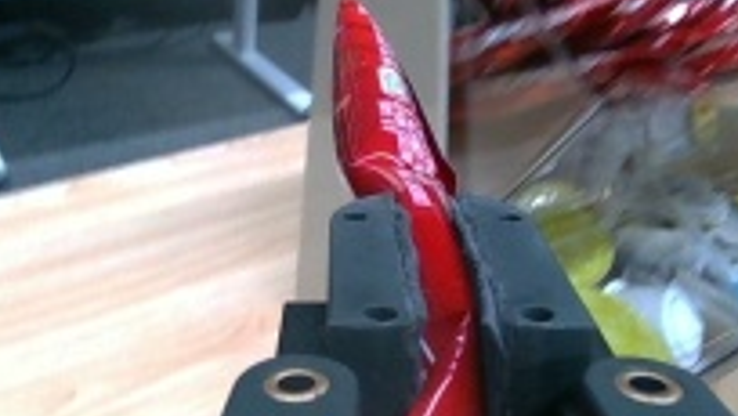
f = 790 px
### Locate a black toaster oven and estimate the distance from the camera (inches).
I don't see the black toaster oven anywhere in the frame.

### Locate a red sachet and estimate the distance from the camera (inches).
403,168, 4.5 inches

